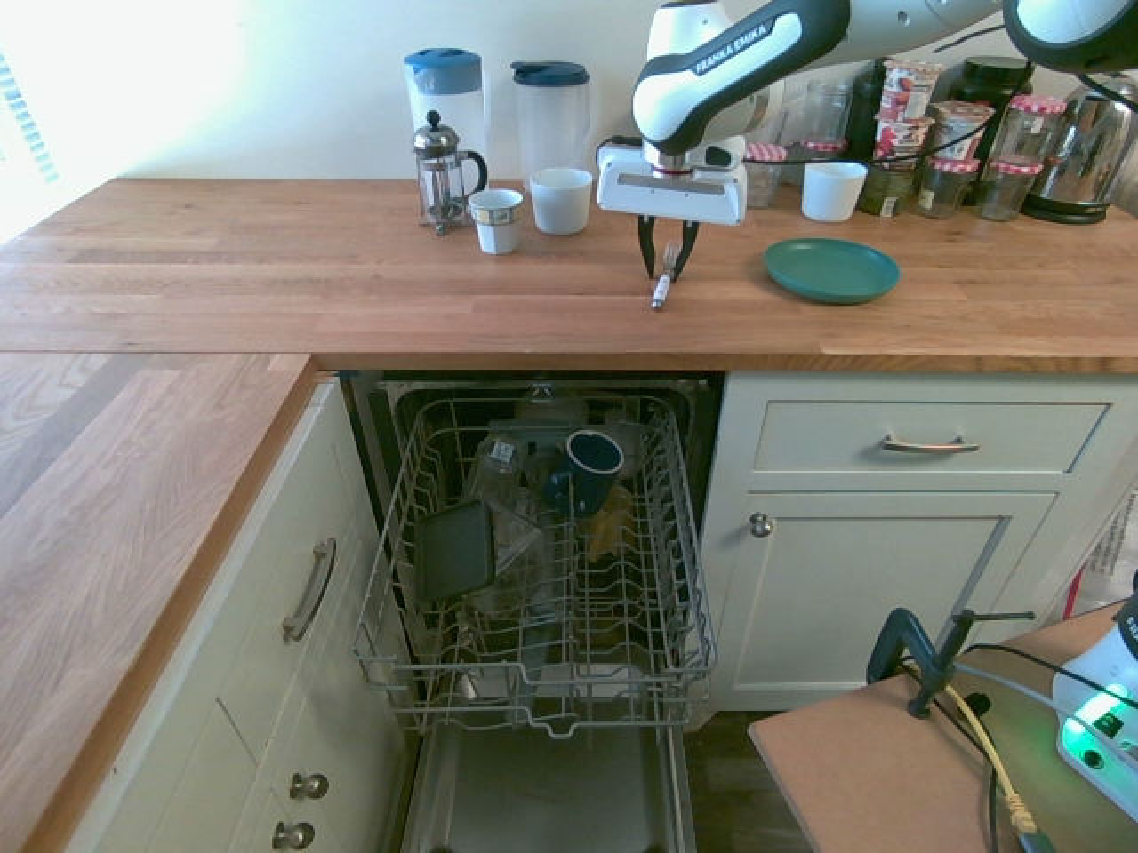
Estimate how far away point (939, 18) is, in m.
0.560
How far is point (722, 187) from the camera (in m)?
0.899
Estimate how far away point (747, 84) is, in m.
0.651
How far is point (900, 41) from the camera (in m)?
0.590
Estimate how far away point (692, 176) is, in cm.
90.0
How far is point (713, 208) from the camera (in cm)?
91.7
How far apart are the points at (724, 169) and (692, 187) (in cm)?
5.0
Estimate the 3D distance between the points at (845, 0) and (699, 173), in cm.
31.7
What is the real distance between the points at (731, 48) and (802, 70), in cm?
6.8
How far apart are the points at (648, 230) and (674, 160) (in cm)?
12.0
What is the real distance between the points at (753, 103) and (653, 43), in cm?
14.9
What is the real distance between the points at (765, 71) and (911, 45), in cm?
11.9
